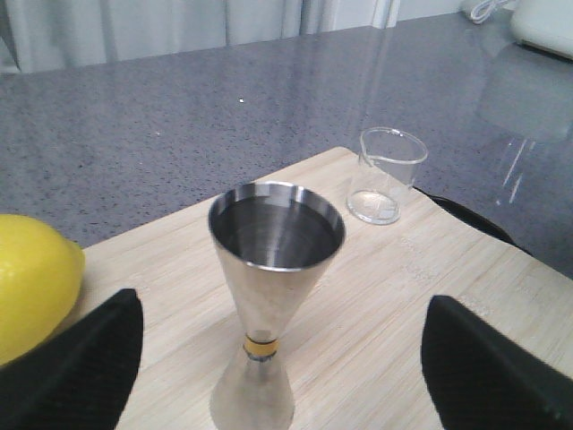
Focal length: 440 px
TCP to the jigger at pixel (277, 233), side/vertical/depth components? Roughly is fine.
Left: 0 centimetres, up: 0 centimetres and forward: 5 centimetres.
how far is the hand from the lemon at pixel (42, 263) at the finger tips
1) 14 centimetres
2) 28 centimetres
1
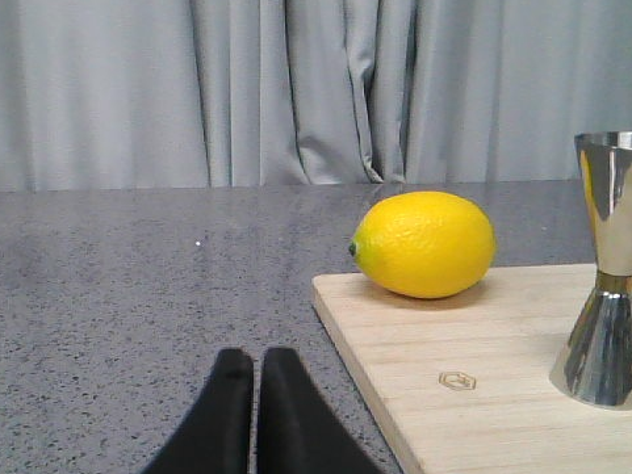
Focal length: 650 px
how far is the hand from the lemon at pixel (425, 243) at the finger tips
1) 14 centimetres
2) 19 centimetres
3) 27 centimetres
3
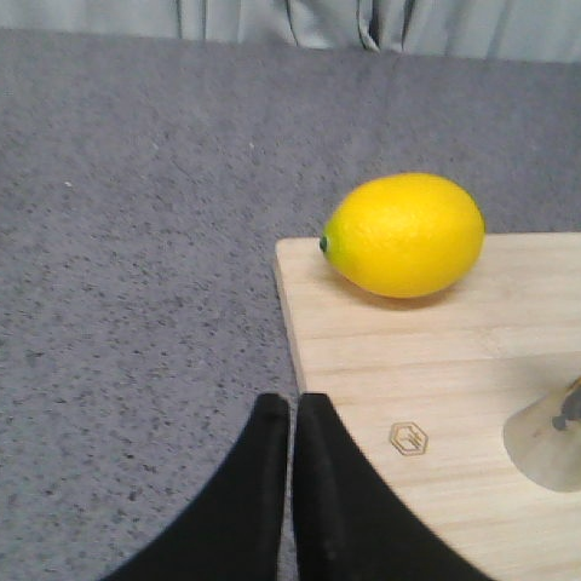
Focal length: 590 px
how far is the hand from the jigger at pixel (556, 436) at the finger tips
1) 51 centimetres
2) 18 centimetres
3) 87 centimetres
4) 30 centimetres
2
